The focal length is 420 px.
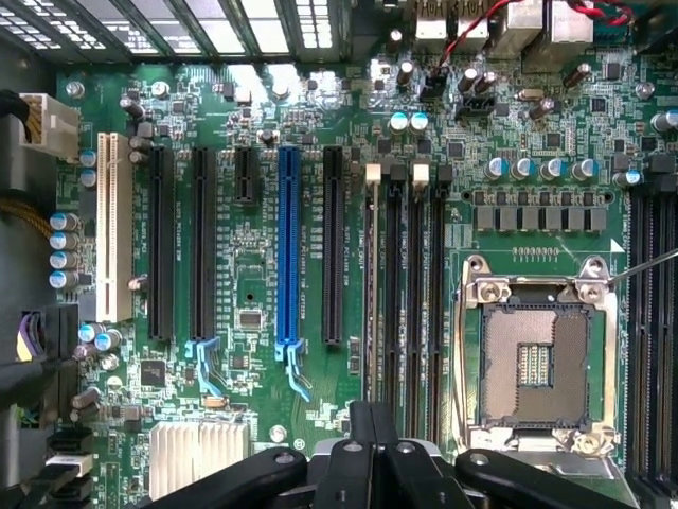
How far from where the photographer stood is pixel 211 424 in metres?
0.197

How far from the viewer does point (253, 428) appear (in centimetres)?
20.1

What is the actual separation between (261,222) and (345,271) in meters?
0.047

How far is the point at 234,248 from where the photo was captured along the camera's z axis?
0.201 m

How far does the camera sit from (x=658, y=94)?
0.195m

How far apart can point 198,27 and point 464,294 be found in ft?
0.516

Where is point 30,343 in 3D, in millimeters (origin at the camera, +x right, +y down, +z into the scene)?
(-125, 34, 167)

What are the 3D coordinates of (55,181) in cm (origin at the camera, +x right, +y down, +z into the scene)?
(-13.9, -3.8, 20.3)

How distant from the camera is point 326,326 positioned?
0.195 m

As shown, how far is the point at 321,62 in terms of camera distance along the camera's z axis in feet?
0.653

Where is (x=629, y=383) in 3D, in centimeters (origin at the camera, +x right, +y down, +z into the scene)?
(13.8, 5.9, 19.5)

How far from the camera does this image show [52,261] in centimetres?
19.4

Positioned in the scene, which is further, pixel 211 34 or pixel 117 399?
pixel 117 399

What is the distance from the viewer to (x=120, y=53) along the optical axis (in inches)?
7.55

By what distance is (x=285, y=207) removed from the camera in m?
0.191

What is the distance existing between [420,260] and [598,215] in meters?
0.084

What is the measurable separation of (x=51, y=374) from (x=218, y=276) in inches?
3.03

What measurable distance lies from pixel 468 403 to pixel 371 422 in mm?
98

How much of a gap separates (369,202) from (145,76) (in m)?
0.125

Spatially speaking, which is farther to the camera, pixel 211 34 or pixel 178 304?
pixel 178 304
